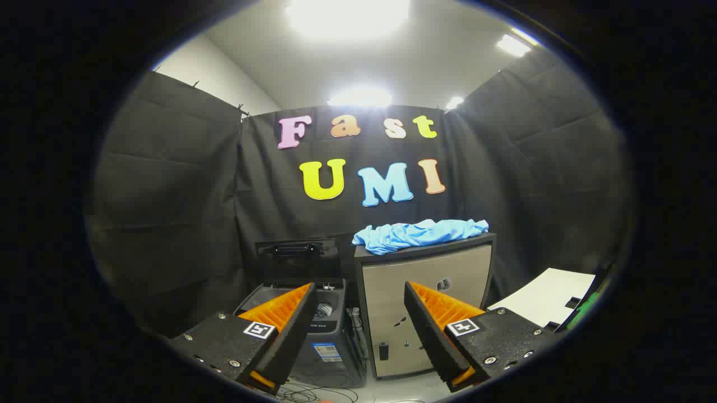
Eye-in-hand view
What distance separates point (380, 105) from the camera, in cm? Round it. Tell me briefly. From where the picture was taken, point (380, 105) is about 136 cm away.
What distance separates point (410, 207) from the camera, in cm? Round it. Tell me briefly. From where the picture was taken, point (410, 207) is about 122 cm away.
What distance separates point (308, 125) from the camera, in cm? Round it. Tell me briefly. From where the picture was taken, point (308, 125) is about 123 cm away.
What distance separates the washing machine at (313, 336) from the camera, in cm? Round it. Tell me briefly. From where the picture was taken, the washing machine at (313, 336) is about 30 cm away.
